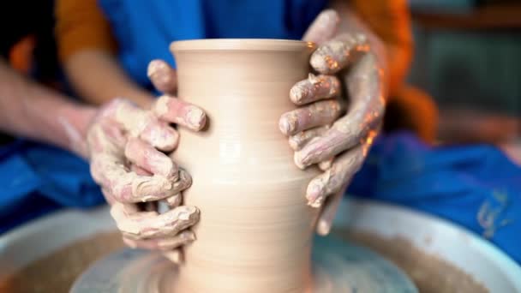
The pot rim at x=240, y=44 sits 0.553m from the camera.
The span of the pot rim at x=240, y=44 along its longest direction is 0.115m.
